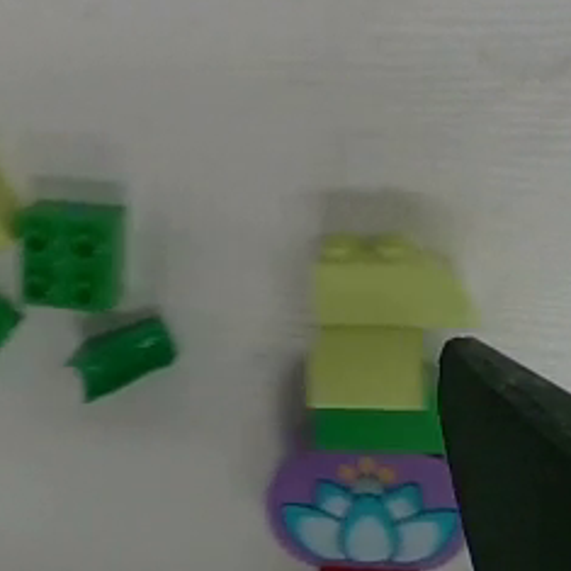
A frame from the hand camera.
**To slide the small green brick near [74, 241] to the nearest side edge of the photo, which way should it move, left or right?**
Left.

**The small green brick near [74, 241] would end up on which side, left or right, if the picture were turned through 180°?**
Right.

